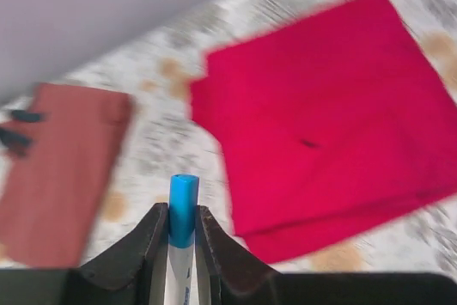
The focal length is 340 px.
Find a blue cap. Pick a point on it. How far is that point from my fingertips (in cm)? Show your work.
Where the fingertips would meet: pixel (180, 212), depth ≈ 14.9 cm
Blue cap: pixel (184, 185), depth ≈ 14.6 cm
Ahead = object depth − fingertip depth = 14.6 − 14.9 = -0.3 cm
Right of the fingertips ≈ 0.1 cm
Down from the fingertips ≈ -1.2 cm
Distance = √(ahead² + right² + down²) = √((-0.3)² + 0.1² + (-1.2)²) = 1.2 cm
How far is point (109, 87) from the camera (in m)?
0.511
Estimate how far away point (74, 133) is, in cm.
47.0
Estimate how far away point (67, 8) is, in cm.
48.5
